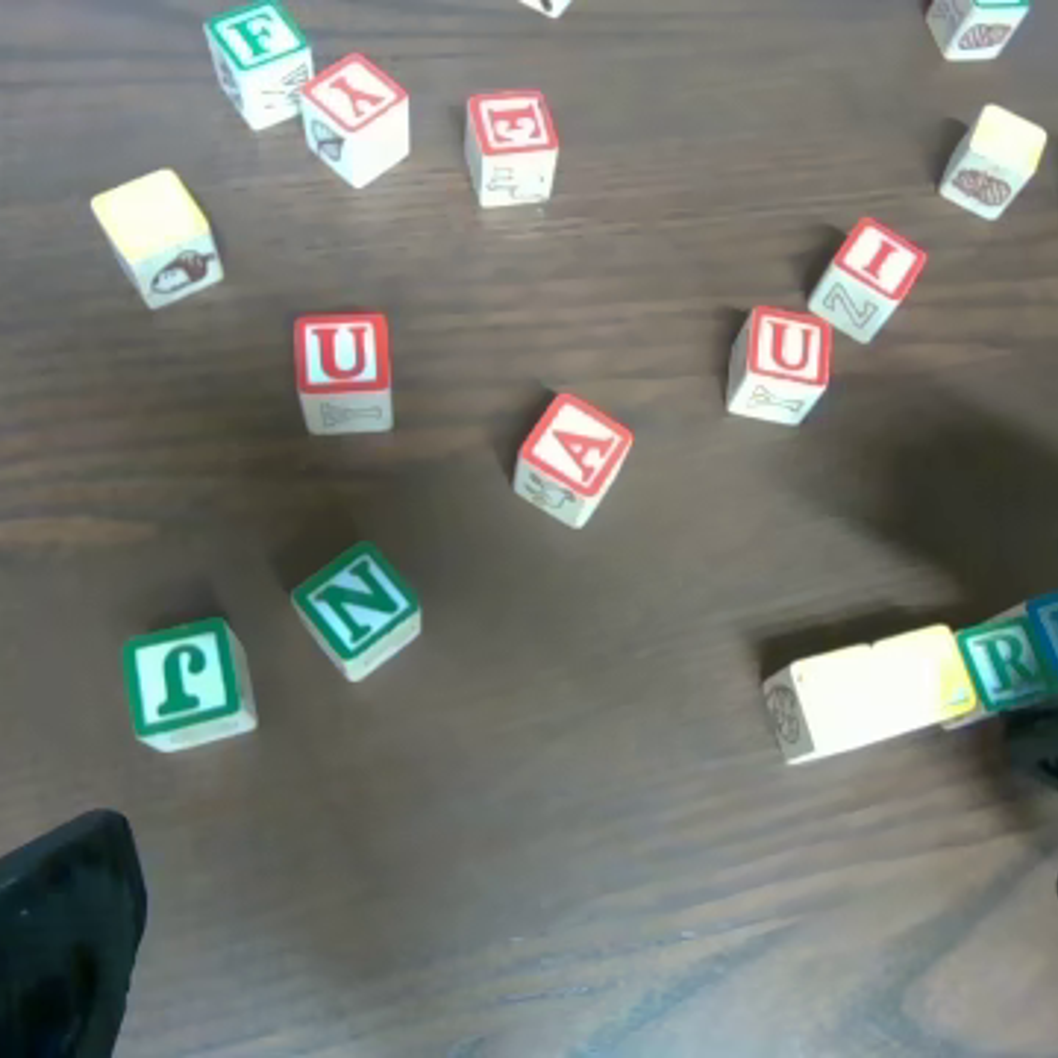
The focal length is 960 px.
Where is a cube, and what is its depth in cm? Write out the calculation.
Pixel: (571, 459)
Opposite edges: (538, 508), (601, 412)
Size in pixels = sqrt((601 - 538)^2 + (508 - 412)^2) = 115 px
Physical size ≈ 4.0 cm
Depth = focal length * physical size / size in pixels = 960 * 4.0 / 115 = 33.4 cm
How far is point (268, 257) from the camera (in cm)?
35.9
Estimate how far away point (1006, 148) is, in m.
0.406
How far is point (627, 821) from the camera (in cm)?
30.7
